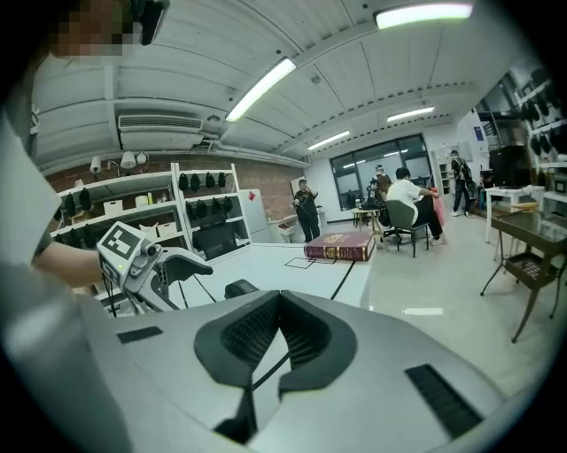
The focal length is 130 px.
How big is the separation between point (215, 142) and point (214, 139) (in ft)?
0.41

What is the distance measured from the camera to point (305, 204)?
295.5 cm

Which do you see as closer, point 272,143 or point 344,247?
point 344,247

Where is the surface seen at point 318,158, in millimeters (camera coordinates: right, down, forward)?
(1430, -2635, 4990)

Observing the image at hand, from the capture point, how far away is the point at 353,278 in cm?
28.5

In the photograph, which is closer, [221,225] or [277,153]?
[221,225]

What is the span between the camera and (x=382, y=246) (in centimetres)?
200.4

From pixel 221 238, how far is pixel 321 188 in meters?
4.54

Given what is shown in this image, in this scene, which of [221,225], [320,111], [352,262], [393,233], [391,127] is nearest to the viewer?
[352,262]

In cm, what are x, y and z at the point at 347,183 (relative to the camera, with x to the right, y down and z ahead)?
(248.4, -155.5, 473.0)

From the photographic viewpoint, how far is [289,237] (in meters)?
3.30

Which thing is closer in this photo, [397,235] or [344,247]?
[344,247]

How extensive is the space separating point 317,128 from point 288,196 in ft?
7.35

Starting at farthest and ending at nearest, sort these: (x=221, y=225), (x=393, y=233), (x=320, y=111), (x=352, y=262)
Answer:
(x=320, y=111) → (x=393, y=233) → (x=221, y=225) → (x=352, y=262)

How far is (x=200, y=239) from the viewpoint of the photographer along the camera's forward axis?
150.1 cm

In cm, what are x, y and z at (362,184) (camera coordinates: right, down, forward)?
(295.5, -146.7, 442.5)

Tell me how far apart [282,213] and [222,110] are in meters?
3.01

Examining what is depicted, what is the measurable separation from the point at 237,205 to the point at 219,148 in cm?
135.7

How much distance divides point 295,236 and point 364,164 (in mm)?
3713

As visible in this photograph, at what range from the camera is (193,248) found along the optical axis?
5.353 feet

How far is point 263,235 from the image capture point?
105.52 inches

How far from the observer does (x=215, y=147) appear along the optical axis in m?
2.36

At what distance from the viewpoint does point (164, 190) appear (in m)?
1.80
